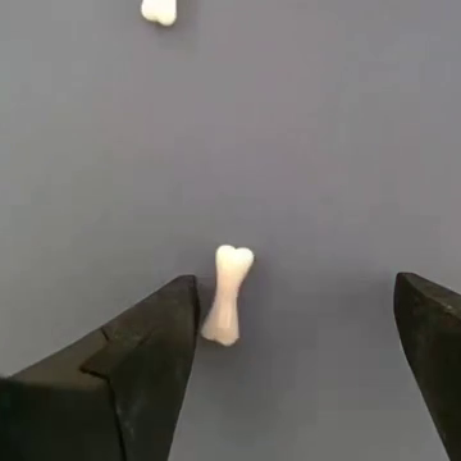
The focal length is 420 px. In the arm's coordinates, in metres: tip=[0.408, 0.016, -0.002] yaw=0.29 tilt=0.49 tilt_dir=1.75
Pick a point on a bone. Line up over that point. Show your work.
Bone: pixel (234, 258)
Spot straight below the gripper: (295, 299)
Offset right in the picture: about -0.016 m
Offset up in the picture: about 0.010 m
Picture right, in the arm's axes = (cos(yaw), sin(yaw)) = (cos(0.29), sin(0.29)) = (0.958, 0.286)
Picture up, in the arm's axes = (-sin(yaw), cos(yaw)) = (-0.286, 0.958)
Move = offset right * picture right + offset up * picture up = -0.016 * (0.958, 0.286) + 0.010 * (-0.286, 0.958) = (-0.018, 0.005) m
New position = tip + move = (0.408, 0.016) + (-0.018, 0.005) = (0.390, 0.021) m
Distance to move = sqrt((-0.018)^2 + 0.005^2) = 0.019 m
Lined up already (within 0.02 m)? 0.019 < 0.02, so yes
